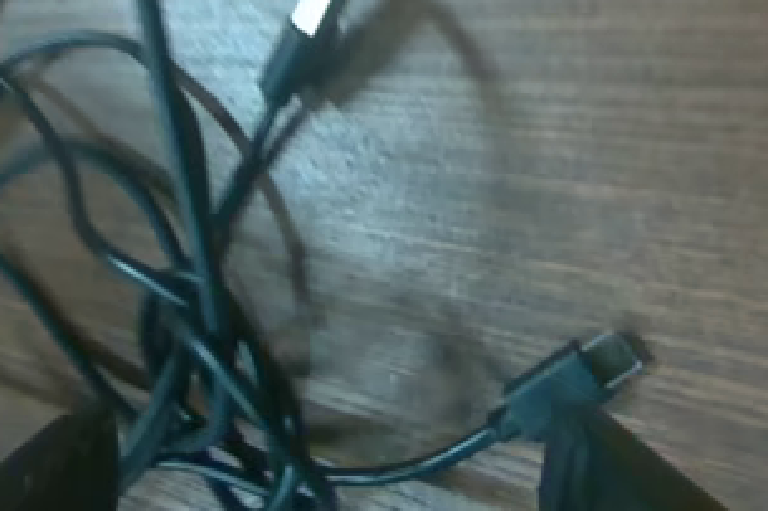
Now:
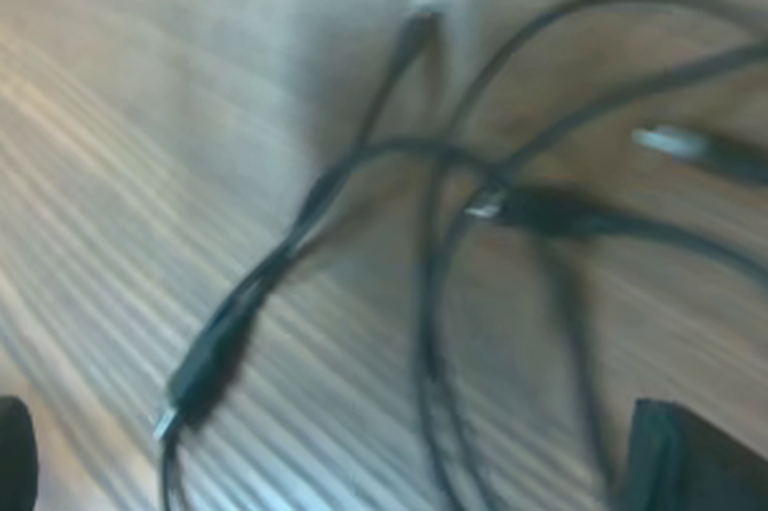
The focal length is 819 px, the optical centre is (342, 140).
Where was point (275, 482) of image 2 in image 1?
out of view
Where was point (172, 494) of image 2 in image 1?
out of view
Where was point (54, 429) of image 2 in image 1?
out of view
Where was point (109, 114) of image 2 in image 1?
out of view
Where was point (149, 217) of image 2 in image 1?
out of view
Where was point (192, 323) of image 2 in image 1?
out of view
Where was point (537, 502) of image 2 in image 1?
out of view
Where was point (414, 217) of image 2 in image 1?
out of view
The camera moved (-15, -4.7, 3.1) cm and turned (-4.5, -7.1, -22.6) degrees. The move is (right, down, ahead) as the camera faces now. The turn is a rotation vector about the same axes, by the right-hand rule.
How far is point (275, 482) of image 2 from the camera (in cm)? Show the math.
Same point in image 1: out of view, so can't triangulate
Depth by eye ≈ 25.5 cm
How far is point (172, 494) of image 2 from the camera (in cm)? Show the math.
Same point in image 1: out of view, so can't triangulate
Depth by eye ≈ 27.9 cm
